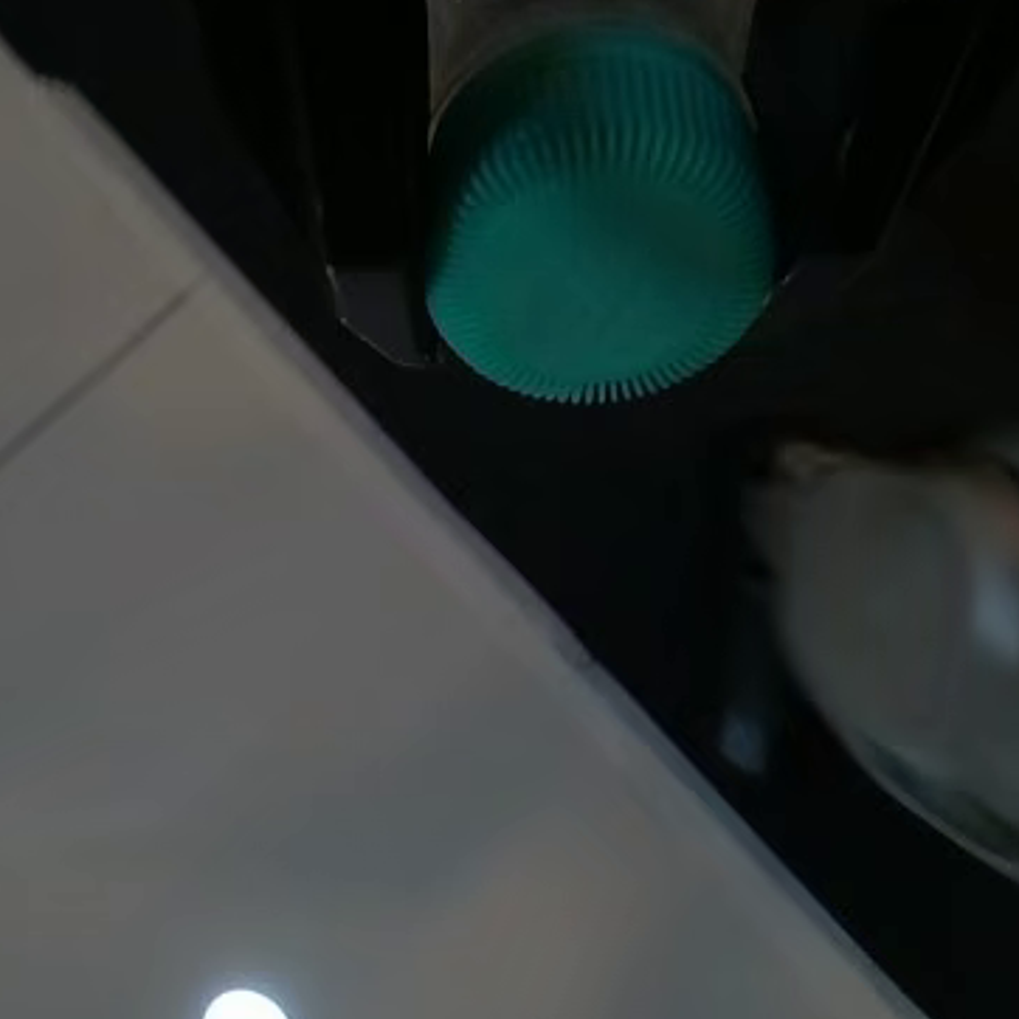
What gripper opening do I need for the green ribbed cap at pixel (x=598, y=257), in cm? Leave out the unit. 2.4
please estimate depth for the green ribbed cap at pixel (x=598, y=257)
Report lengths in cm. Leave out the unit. 8.3
